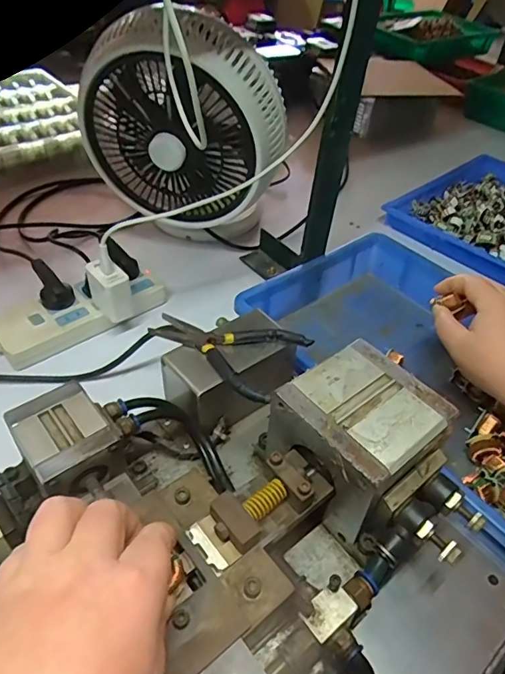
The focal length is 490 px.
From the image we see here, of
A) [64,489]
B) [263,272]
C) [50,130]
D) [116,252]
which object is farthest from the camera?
[50,130]

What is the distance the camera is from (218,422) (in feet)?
1.33

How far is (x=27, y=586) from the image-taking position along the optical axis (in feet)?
0.66

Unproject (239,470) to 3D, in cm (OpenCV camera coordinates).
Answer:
(-1.0, 10.8, 39.5)

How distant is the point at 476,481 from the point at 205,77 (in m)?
0.47

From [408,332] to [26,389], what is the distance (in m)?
0.43

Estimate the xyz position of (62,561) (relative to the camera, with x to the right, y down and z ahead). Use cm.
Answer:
(-8.0, 9.5, 21.0)

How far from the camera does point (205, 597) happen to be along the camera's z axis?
26.8 cm

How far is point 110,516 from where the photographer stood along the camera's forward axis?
240 mm

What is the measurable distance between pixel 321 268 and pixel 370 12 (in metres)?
0.26

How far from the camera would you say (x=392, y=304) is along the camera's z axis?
623 millimetres

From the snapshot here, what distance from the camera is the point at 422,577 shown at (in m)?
0.33

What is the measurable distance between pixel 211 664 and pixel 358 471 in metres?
0.13

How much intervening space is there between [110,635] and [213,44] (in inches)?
19.91

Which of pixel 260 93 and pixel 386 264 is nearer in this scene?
pixel 260 93

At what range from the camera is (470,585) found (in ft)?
1.09

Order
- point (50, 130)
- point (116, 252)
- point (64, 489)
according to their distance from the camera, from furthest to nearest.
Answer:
point (50, 130)
point (116, 252)
point (64, 489)

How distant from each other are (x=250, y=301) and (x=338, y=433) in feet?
0.79

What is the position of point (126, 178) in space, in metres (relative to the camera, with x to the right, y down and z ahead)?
(-0.162, -0.204, 0.634)

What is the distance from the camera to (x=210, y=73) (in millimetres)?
494

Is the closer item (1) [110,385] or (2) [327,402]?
(2) [327,402]

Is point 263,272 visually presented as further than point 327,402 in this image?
Yes

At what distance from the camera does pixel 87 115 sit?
1.840 ft
